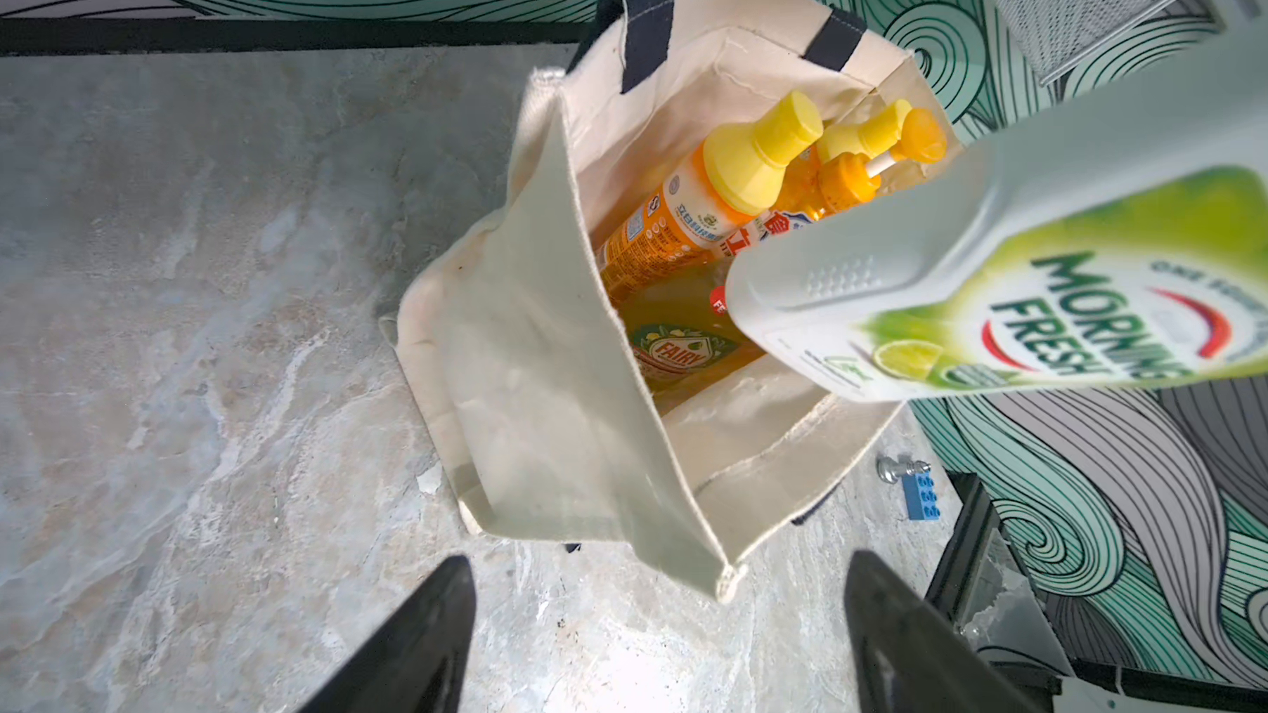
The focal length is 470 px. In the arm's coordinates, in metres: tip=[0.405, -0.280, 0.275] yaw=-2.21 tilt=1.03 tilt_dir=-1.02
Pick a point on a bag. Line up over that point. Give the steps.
Bag: at (562, 456)
Spot straight below the gripper: (434, 552)
Offset right in the picture ≈ 0.017 m
Offset up in the picture ≈ 0.035 m
Picture right, in the arm's axes = (cos(yaw), sin(yaw)) = (cos(-2.21), sin(-2.21)) = (-0.597, -0.803)
Picture up, in the arm's axes = (-sin(yaw), cos(yaw)) = (0.803, -0.597)
Move = offset right × picture right + offset up × picture up = 0.017 × (-0.597, -0.803) + 0.035 × (0.803, -0.597) = (0.018, -0.035) m
New position = tip + move = (0.405, -0.280) + (0.018, -0.035) = (0.423, -0.315) m
Distance to move = √(0.018² + (-0.035)²) = 0.039 m
Lined up before the move (within 0.02 m)? 0.039 ≥ 0.02, so no
